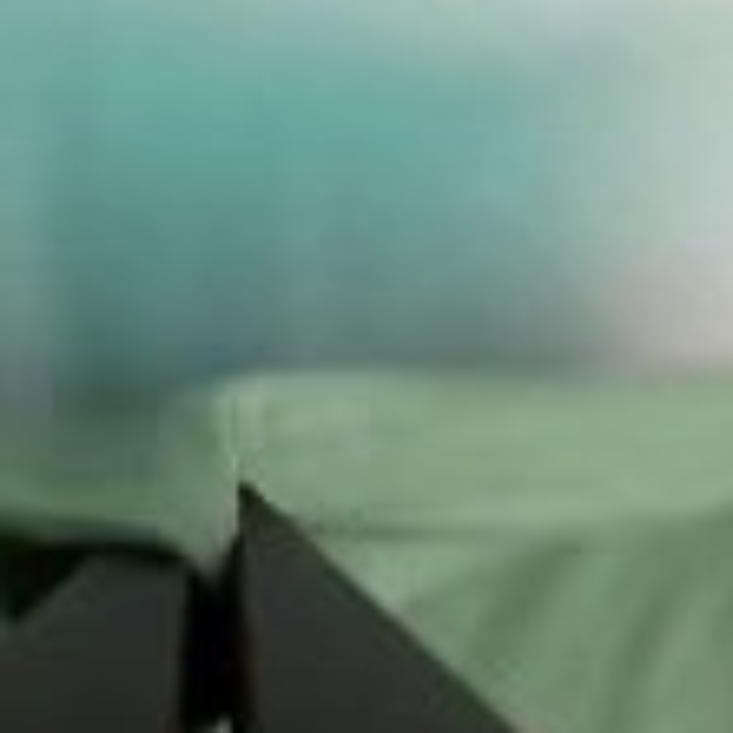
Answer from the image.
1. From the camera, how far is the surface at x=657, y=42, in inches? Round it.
20
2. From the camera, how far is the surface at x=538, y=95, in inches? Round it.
18
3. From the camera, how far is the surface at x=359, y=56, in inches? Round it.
16
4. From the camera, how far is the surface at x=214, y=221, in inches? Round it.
15
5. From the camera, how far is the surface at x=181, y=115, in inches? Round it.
14
